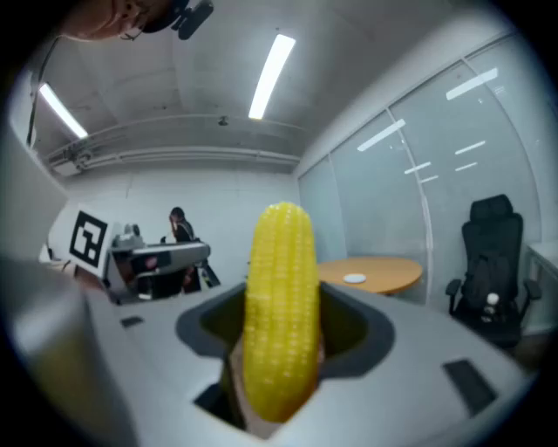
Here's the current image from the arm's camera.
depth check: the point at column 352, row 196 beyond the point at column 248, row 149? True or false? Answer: False.
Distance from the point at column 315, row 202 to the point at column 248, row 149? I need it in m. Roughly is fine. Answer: About 1.6 m.
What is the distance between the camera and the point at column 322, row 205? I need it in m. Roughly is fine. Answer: About 2.3 m.
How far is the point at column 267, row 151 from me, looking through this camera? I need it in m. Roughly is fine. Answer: About 2.5 m.
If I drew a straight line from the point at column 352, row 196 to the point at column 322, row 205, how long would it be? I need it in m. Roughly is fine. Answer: About 0.7 m.
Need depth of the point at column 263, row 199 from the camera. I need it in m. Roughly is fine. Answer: About 2.9 m.
